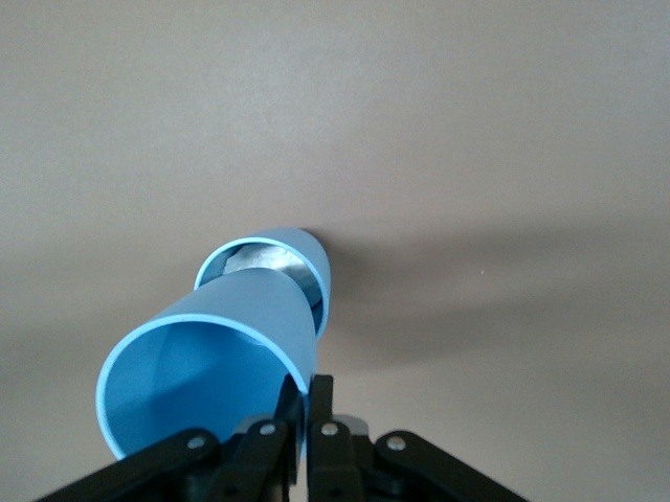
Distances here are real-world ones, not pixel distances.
### So how far is the spot at pixel <90, 331> from the spot at pixel <245, 413>? No need to be exact.
24cm

### camera to the spot at pixel <245, 413> distance pls
No need to be exact.
19cm

### Checking: how far is the spot at pixel <53, 415> from my camera right now? No need to be exact.
38cm

### Quick one: depth of the spot at pixel <90, 331>? No need to be exact.
36cm

### What's the distance to the spot at pixel <522, 296> from the camera position? No need to be exact.
32cm

### How far is the spot at pixel <556, 264> from where the picture was taken? No need to be exact.
32cm

